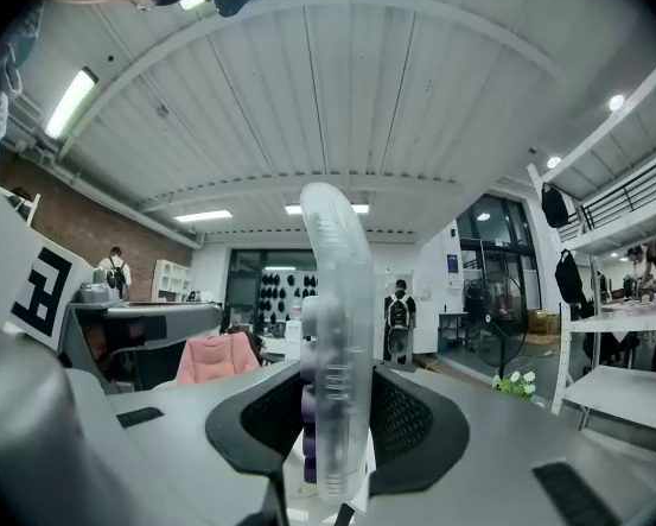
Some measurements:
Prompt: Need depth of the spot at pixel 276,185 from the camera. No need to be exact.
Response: The camera is 234 cm from the spot at pixel 276,185.

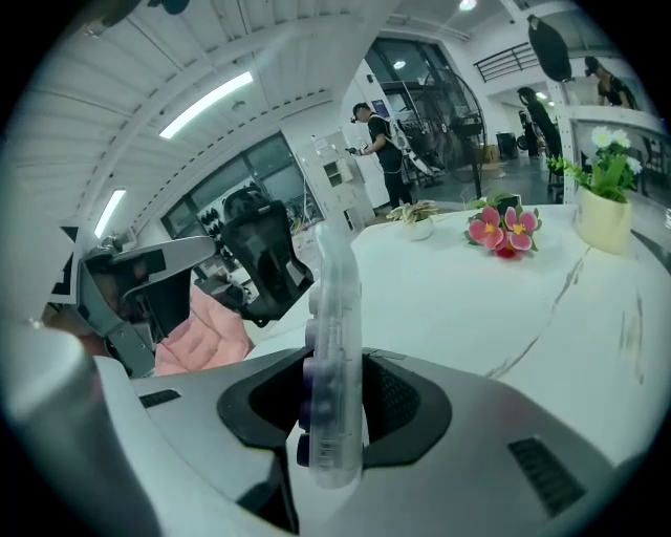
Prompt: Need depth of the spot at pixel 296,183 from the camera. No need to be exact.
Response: The camera is 309 cm from the spot at pixel 296,183.

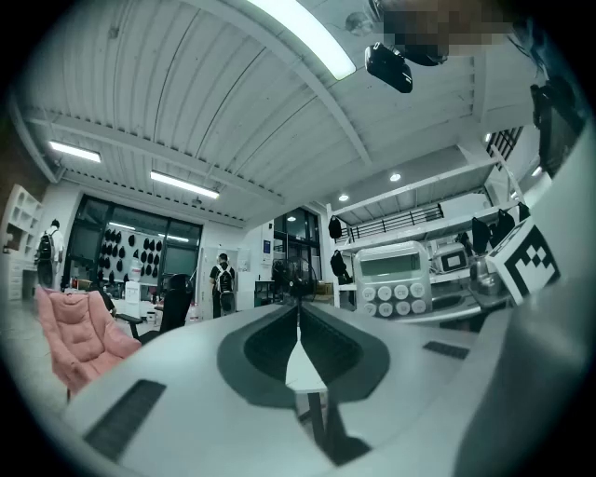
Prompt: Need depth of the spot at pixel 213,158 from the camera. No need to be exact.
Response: The camera is 188 cm from the spot at pixel 213,158.

